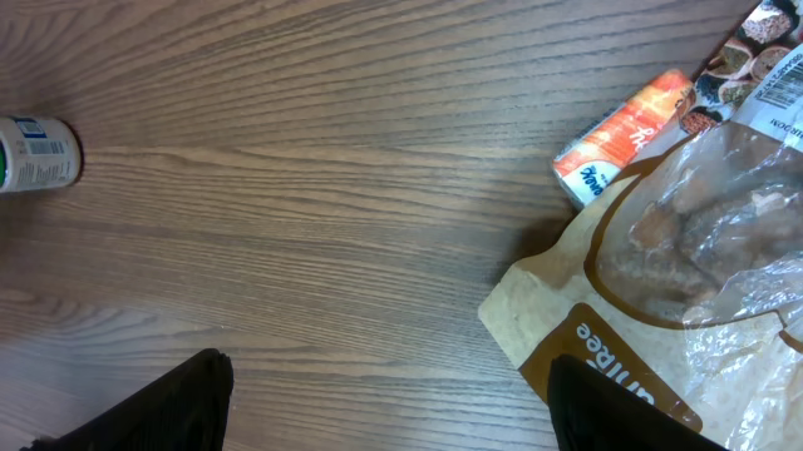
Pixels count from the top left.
In the camera picture, the vertical way to aim at the orange-and-white packet at (595,157) is up.
The along-axis distance from the fingertips to the orange-and-white packet at (595,157) works out to 14 centimeters.
The sideways correction needed to align the end effector with the orange-and-white packet at (595,157) is 11 centimeters to the right.
